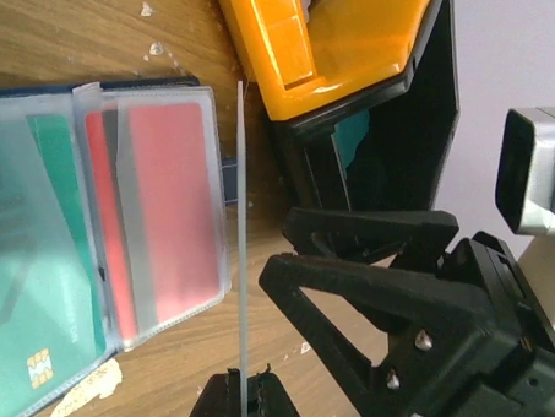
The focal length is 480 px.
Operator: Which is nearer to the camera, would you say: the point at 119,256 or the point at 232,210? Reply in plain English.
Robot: The point at 119,256, I think.
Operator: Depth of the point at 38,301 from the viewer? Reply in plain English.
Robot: Approximately 14.1 cm.
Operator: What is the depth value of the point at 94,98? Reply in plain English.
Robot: Maybe 16.2 cm.
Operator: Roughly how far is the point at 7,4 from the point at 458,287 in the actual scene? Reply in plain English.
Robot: Just about 17.3 cm.
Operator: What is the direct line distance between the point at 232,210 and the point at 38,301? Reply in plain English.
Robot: Around 12.8 cm.
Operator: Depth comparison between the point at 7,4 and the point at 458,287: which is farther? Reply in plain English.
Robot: The point at 458,287 is the more distant one.
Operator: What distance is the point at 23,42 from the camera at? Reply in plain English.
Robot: Looks like 14.7 cm.
